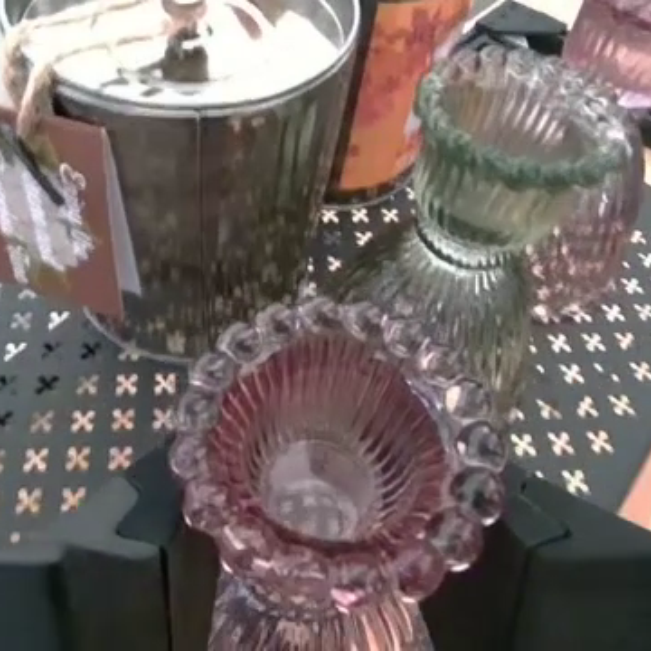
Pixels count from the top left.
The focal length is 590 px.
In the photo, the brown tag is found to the left of the gripper.
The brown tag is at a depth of 11.8 cm.
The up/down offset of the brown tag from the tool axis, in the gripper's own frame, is 4.2 cm up.
